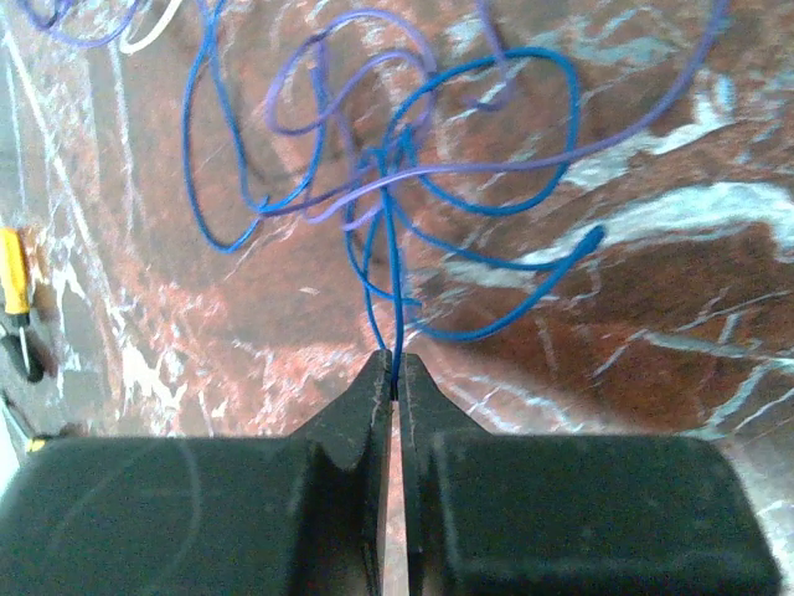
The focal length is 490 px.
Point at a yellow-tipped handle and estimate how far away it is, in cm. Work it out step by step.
Pixel: (13, 266)
Endpoints: (9, 229), (16, 314)
Span in the image = √((16 − 9)² + (314 − 229)²) = 85 px
Actual span ≈ 7.5 cm
Depth = focal length × actual span ÷ span in the image = 490 × 7.5 ÷ 85 = 43.2 cm
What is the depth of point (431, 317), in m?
0.157
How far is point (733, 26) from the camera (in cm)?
9.5
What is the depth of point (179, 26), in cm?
20.8
